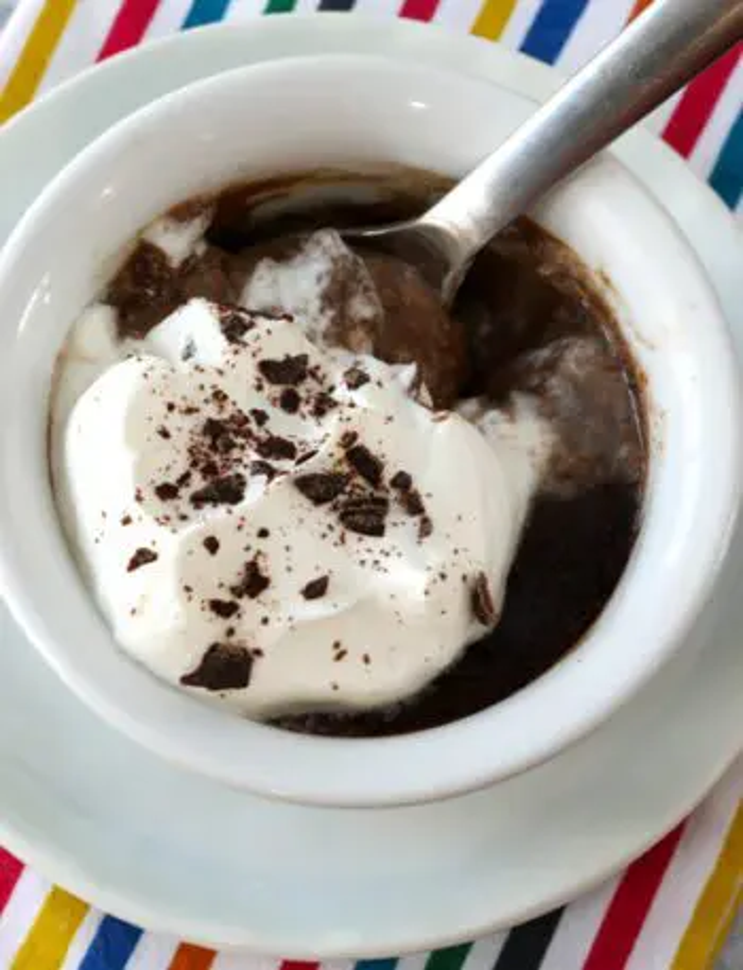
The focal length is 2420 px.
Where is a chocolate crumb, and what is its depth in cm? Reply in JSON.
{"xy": [221, 669], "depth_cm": 31.5}
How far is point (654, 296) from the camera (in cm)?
33.3
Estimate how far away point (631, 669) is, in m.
0.319
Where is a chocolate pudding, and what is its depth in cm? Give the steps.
Location: (453, 361)
Opposite edges: (287, 179), (601, 608)
Size in the image = sqrt((601 - 287)**2 + (608 - 179)**2) = 532 px
Real size ~ 7.6 cm
Depth = focal length * real size / size in the image = 2420 * 7.6 / 532 = 34.6 cm
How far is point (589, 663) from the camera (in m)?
0.322
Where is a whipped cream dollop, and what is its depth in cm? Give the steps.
Location: (281, 508)
Opposite edges: (56, 414), (502, 597)
Size in the image = sqrt((502 - 56)**2 + (597 - 414)**2) = 482 px
Real size ~ 6.4 cm
Depth = focal length * real size / size in the image = 2420 * 6.4 / 482 = 32.1 cm
